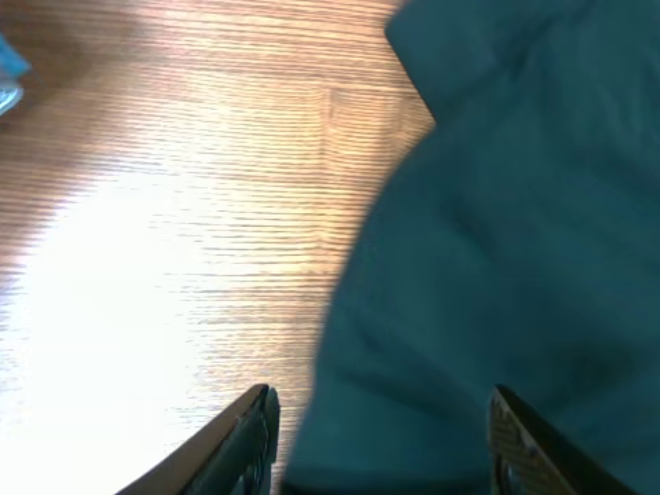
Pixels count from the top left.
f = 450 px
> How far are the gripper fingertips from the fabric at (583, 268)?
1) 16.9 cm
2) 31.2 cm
1)
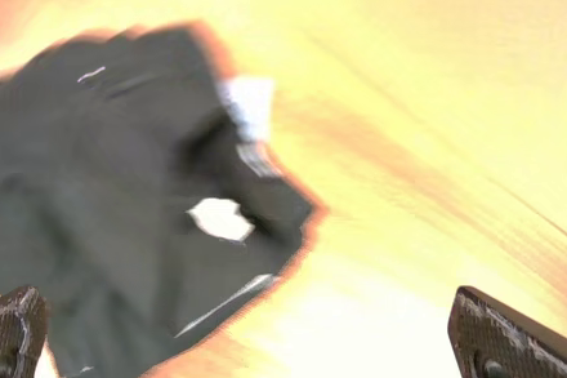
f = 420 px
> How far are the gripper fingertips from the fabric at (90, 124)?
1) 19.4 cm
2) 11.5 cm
1)
